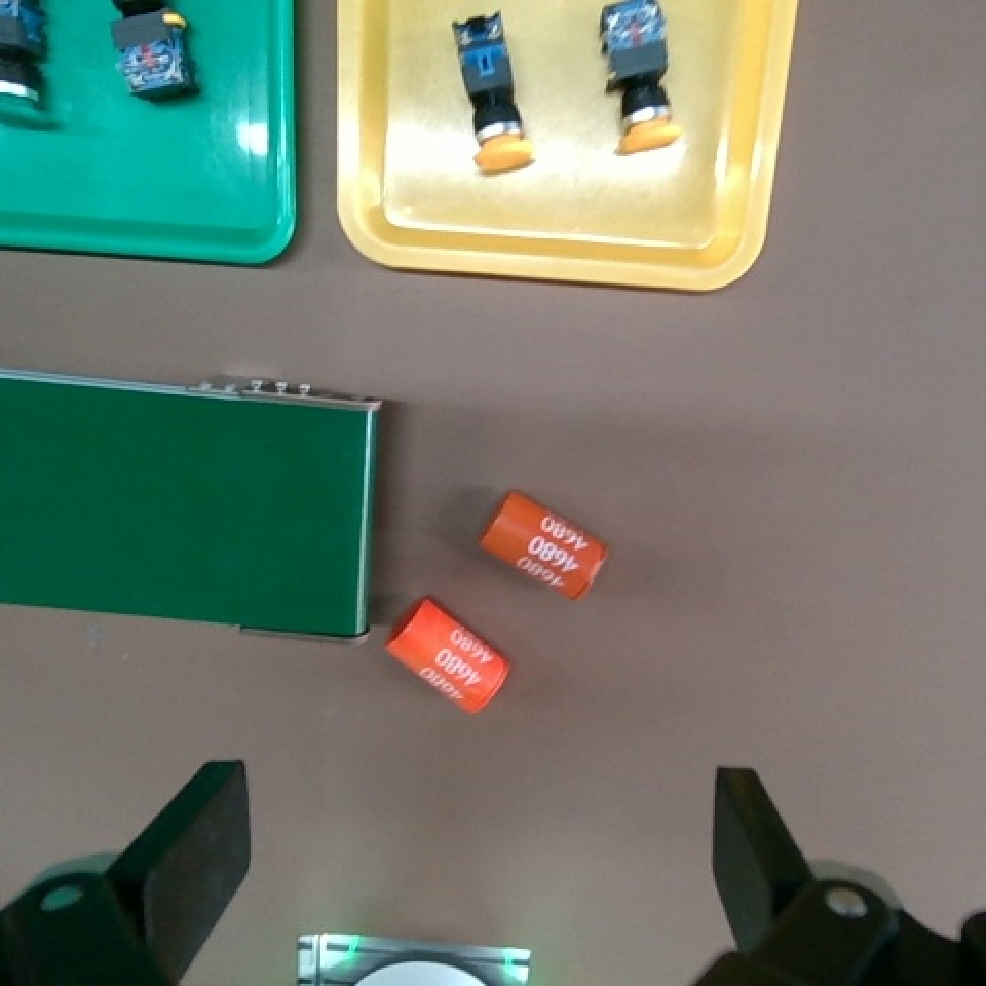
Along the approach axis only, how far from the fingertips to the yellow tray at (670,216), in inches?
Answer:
14.8
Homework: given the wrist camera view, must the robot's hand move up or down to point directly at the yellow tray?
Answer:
up
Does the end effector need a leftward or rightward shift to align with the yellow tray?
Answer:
right
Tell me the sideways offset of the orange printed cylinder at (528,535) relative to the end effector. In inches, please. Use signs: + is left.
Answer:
-0.2
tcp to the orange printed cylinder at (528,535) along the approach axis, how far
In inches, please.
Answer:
15.0
